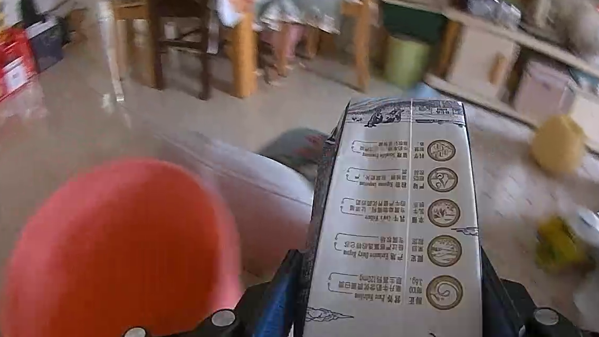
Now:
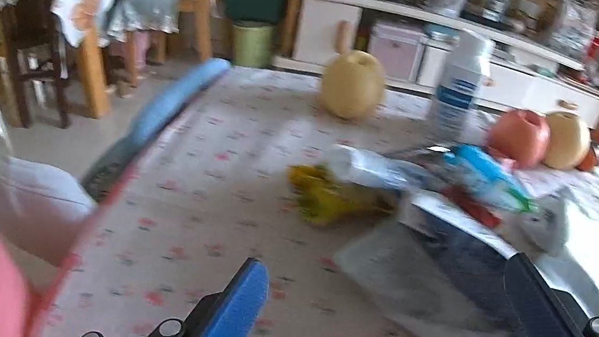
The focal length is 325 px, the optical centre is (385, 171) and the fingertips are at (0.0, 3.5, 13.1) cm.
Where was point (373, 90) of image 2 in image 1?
[578, 154]
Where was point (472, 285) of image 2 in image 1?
out of view
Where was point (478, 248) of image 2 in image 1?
out of view
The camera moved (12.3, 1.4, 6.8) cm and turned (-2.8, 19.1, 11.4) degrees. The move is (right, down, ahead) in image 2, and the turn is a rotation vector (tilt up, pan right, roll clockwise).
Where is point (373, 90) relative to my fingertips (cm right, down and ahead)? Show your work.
Match in image 1: (578, 154)
Lens distortion: too large to triangulate
Estimated depth ~ 36.4 cm
Right of the camera ~ -1.3 cm
Down from the camera ~ -9.4 cm
From the fingertips = (right, down, depth) - fingertips = (-1.3, -9.4, 36.4) - (0.0, 3.5, 13.1) = (-1.3, -12.9, 23.3) cm
Is that point where the fingertips would close? no
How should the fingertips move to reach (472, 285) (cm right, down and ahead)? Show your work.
Match in image 1: out of view, so can't triangulate
Estimated depth ~ 17.5 cm
Right of the camera ~ 5.1 cm
Down from the camera ~ 6.6 cm
From the fingertips = (right, down, depth) - fingertips = (5.1, 6.6, 17.5) - (0.0, 3.5, 13.1) = (5.1, 3.1, 4.4) cm
Is that point where the fingertips would close? no
